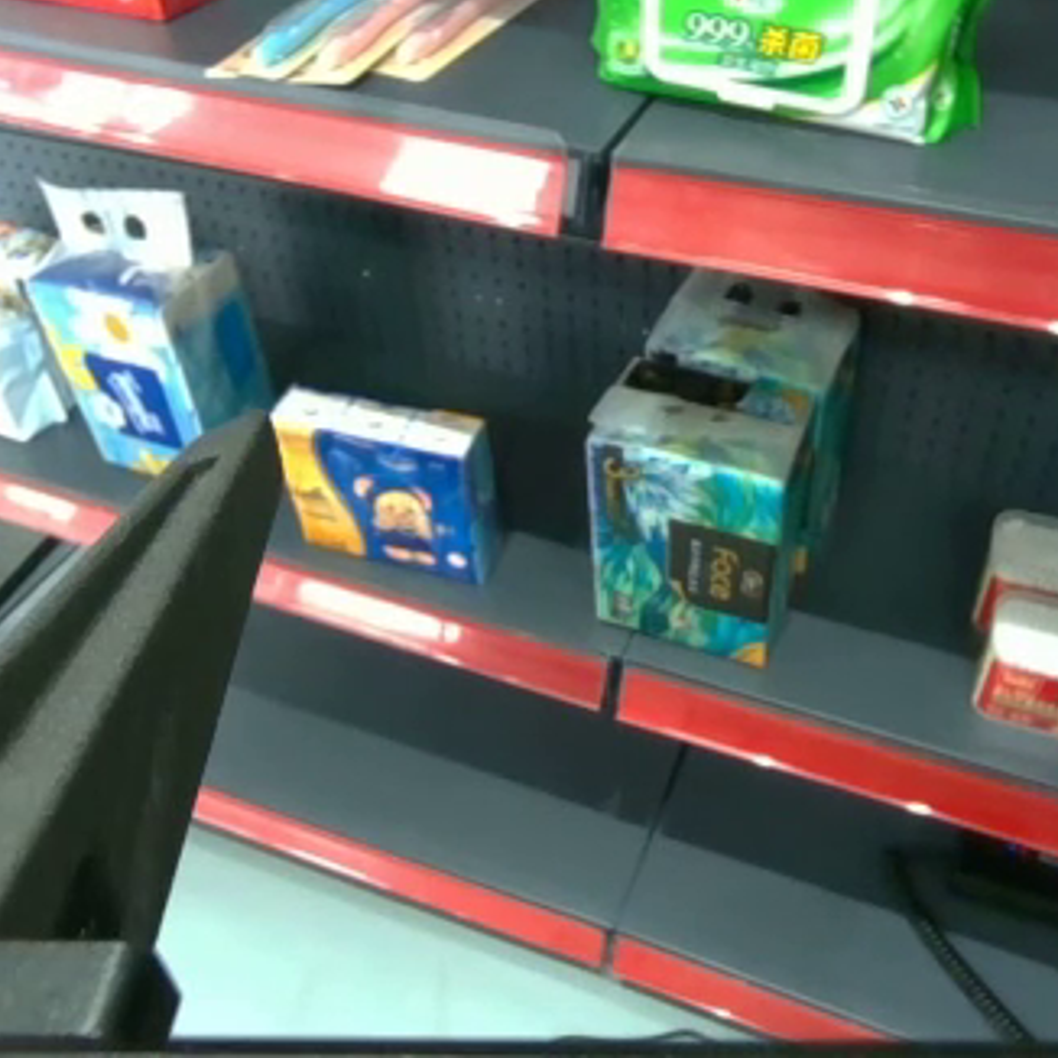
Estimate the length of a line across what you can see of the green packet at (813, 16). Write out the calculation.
True size ~ 18.4 cm
Endpoints: (598, 16), (981, 16)
Size in the image = 981 - 598 = 383 px
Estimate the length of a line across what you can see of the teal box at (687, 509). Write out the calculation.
True size ~ 13.2 cm
Endpoints: (590, 496), (790, 523)
Size in the image = sqrt((790 - 590)**2 + (523 - 496)**2) = 202 px
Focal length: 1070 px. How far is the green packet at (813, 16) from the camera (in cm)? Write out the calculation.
Distance = focal length * true size / size in the image = 1070 * 18.4 / 383 = 51.4 cm
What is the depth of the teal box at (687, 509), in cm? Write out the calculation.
Distance = focal length * true size / size in the image = 1070 * 13.2 / 202 = 69.9 cm
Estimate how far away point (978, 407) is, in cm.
85.4
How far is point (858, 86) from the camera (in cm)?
50.3
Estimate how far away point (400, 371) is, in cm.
102.1
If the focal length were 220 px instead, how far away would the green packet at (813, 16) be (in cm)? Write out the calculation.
Distance = focal length * true size / size in the image = 220 * 18.4 / 383 = 10.6 cm
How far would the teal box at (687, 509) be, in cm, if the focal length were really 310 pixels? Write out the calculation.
Distance = focal length * true size / size in the image = 310 * 13.2 / 202 = 20.3 cm
